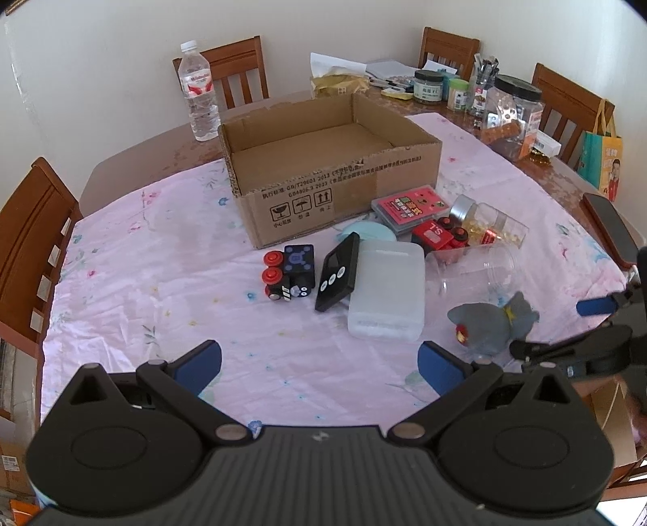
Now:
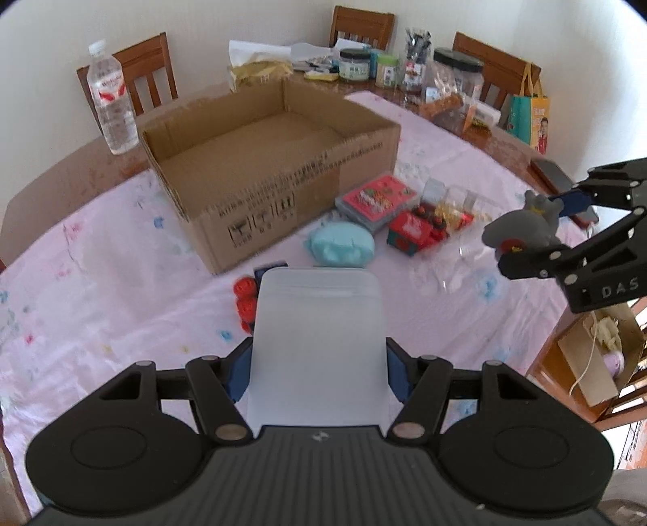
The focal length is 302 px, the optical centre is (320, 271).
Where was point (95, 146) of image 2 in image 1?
[182, 132]
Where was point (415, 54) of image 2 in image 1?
[484, 79]
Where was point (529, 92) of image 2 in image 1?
[601, 130]
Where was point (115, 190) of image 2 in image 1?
[192, 170]
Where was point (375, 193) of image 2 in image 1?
[409, 201]
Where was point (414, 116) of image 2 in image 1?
[474, 140]
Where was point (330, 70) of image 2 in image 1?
[406, 89]
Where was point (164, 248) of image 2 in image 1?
[222, 222]
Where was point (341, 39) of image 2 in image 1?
[430, 60]
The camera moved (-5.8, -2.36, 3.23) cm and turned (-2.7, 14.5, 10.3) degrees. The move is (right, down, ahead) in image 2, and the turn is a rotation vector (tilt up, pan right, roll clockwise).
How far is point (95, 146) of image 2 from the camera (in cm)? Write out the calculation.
Match in image 1: (182, 132)
Lens distortion: too large to triangulate
Estimated depth ≈ 46.2 cm
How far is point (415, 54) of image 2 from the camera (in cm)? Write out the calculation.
Match in image 1: (484, 79)
Lens distortion: too large to triangulate
Estimated depth ≈ 49.9 cm
